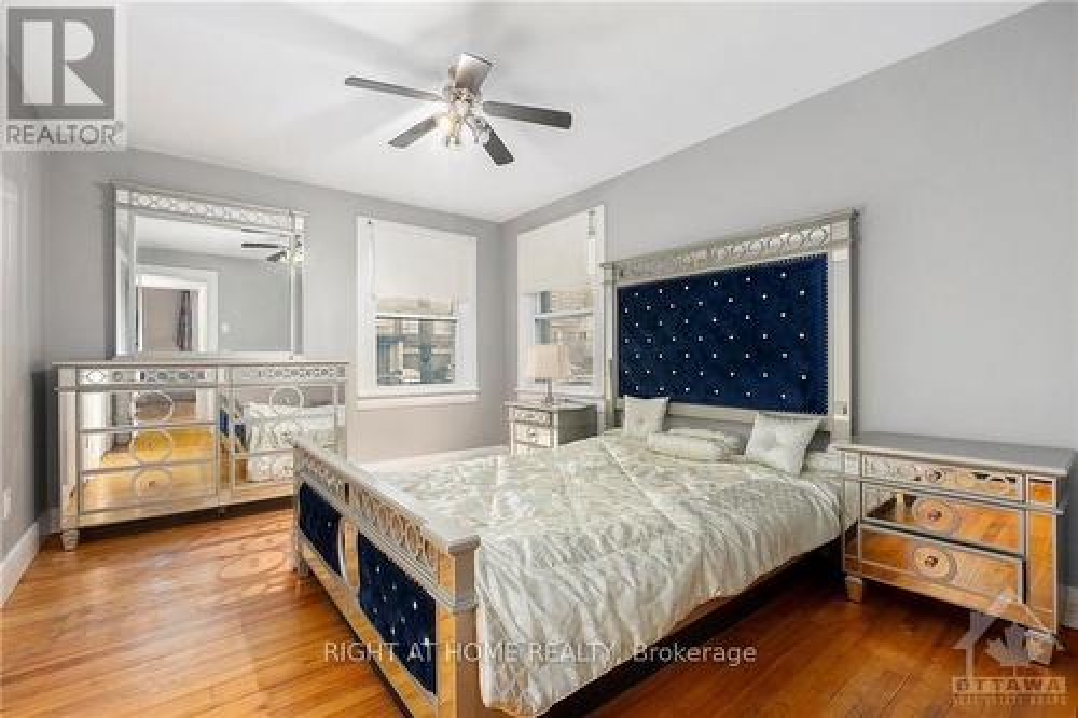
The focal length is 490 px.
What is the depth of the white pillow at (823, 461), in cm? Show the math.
Edges: (805, 462), (841, 462)
Physical size ≈ 19.8 cm
Size in pixels = 841 - 805 = 36 px
Depth = focal length * physical size / size in pixels = 490 * 19.8 / 36 = 269.5 cm
